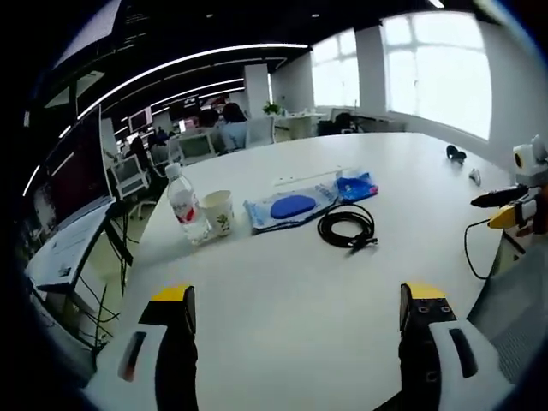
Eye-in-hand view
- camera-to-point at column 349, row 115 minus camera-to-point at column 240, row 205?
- 1861 mm
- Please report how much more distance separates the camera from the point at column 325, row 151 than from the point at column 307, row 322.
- 635 mm
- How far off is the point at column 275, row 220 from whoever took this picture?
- 398 mm
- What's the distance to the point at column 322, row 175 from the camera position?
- 600 mm
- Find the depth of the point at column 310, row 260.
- 303 mm
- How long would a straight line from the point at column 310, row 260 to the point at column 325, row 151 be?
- 674 mm
